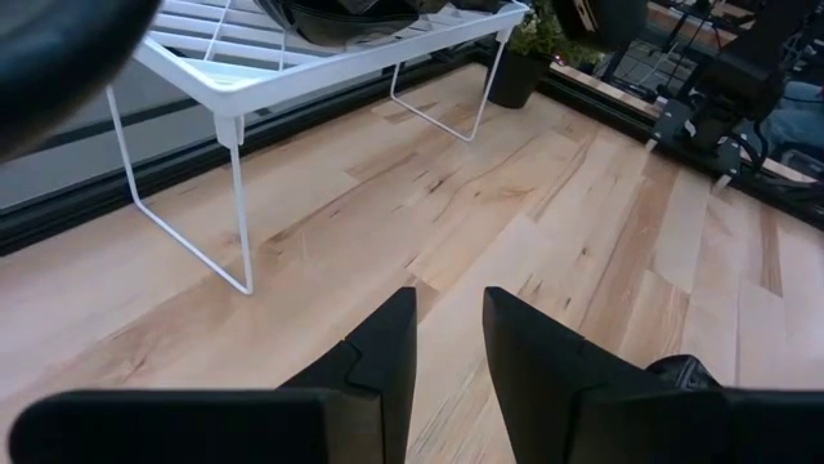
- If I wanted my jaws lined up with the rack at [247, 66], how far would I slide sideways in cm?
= left by 9.6
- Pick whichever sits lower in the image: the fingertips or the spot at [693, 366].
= the spot at [693, 366]
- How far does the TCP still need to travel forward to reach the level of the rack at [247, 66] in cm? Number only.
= 13.3
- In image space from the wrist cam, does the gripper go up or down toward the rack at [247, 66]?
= up
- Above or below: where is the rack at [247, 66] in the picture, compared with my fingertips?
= above
